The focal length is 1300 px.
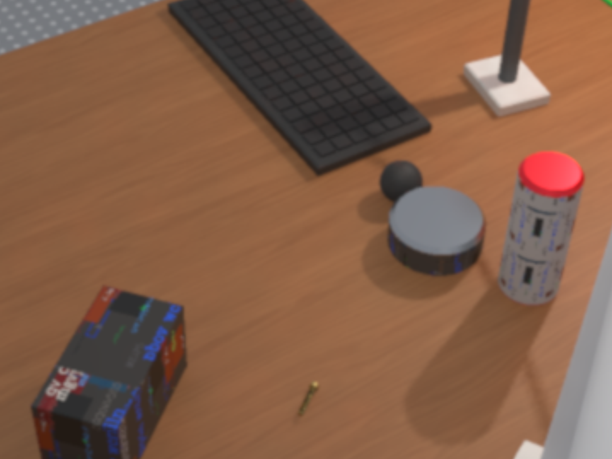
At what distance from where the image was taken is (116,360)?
95.5 centimetres

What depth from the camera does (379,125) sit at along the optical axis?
1.241m

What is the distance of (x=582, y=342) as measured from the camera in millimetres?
726

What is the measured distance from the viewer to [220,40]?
4.366ft

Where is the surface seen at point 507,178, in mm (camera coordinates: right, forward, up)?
(189, 1218, 48)

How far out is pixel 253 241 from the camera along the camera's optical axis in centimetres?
115.0

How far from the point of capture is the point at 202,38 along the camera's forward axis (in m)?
1.338

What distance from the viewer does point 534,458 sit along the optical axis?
788 millimetres

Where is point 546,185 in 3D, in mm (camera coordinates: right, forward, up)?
(188, 1013, 35)

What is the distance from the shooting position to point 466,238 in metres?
1.109

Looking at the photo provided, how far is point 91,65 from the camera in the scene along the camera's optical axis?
4.339 ft
